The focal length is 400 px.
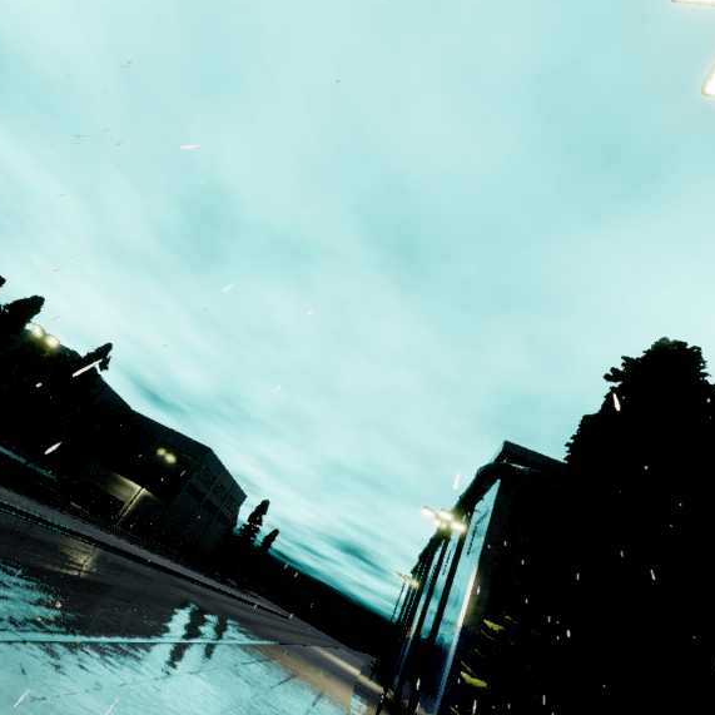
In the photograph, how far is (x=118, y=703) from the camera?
530 cm

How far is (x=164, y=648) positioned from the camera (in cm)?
918

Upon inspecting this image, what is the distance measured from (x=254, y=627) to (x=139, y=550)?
1270cm

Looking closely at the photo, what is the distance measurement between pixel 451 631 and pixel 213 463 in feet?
163

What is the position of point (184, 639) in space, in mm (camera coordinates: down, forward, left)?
(8144, 11053, 4999)

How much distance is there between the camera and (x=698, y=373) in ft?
44.0

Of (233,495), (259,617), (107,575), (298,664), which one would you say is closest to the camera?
(107,575)

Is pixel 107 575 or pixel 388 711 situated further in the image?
pixel 388 711

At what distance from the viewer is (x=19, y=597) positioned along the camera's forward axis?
789 cm

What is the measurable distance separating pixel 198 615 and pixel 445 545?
2812 centimetres

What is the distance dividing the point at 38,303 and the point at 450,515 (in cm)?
4783

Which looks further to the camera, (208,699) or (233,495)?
(233,495)

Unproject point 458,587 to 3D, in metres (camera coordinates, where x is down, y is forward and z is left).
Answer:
(15.61, 26.82, -6.85)

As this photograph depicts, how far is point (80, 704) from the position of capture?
15.5ft

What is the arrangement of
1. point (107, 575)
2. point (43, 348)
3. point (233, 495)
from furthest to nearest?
point (233, 495), point (43, 348), point (107, 575)

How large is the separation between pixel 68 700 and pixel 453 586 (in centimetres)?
2914

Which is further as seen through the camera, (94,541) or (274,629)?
(274,629)

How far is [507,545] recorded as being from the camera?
22.7m

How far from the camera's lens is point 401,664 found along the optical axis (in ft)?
134

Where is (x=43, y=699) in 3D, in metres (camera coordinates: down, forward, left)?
(4.00, 4.37, 3.68)

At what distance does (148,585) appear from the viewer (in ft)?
63.3

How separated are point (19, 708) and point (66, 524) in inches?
915

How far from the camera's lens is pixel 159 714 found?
568 centimetres
